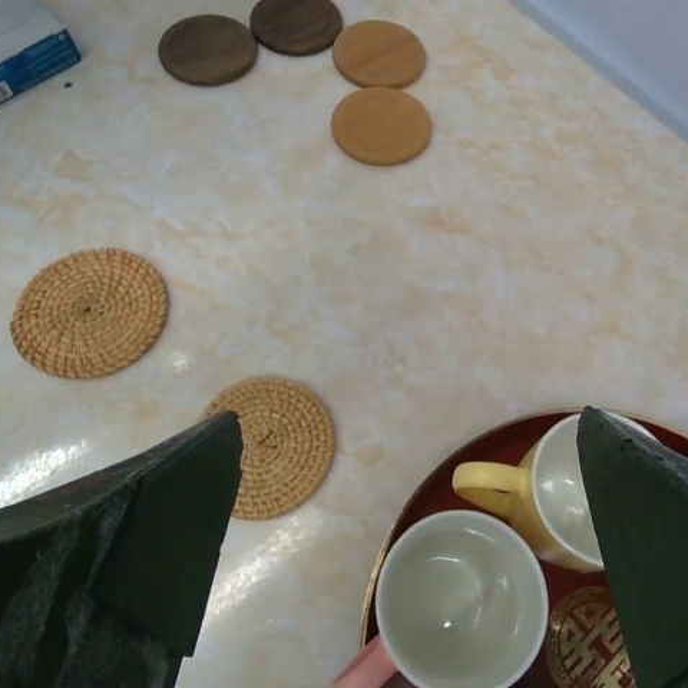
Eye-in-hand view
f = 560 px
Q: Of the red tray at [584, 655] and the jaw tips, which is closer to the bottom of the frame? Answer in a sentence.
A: The red tray at [584, 655] is nearer the bottom of the frame than the jaw tips.
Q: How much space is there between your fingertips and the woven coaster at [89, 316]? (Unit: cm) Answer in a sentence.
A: The gap from the gripper tips to the woven coaster at [89, 316] is around 36.0 cm.
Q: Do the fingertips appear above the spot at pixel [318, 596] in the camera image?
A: Yes.
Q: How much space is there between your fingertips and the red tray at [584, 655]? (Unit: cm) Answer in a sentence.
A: The gap from the gripper tips to the red tray at [584, 655] is around 28.5 cm.
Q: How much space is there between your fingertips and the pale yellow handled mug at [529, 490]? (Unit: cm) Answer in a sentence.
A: The gap from the gripper tips to the pale yellow handled mug at [529, 490] is around 16.0 cm.
